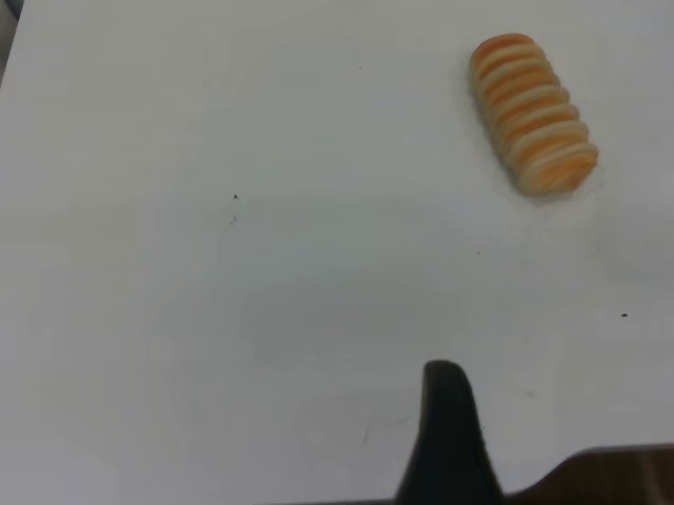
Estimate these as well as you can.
### Which is closer to where the photo was taken from, point 340,265 or point 527,463? Tell me briefly.
For point 340,265 versus point 527,463, closer to the camera is point 527,463.

### I want the one farther from the camera, point 244,357 or point 259,167. Tell me briefly.
Of point 244,357 and point 259,167, the more remote from the camera is point 259,167.

### Point 536,403 or point 172,208: which one is farther away from the camera? Tell me briefly.
Measured from the camera, the farther of point 536,403 and point 172,208 is point 172,208.

### how far away is point 432,63 from the camera in this shot
[inches] Tell me briefly.
In this image, the depth of point 432,63 is roughly 22.3 inches.

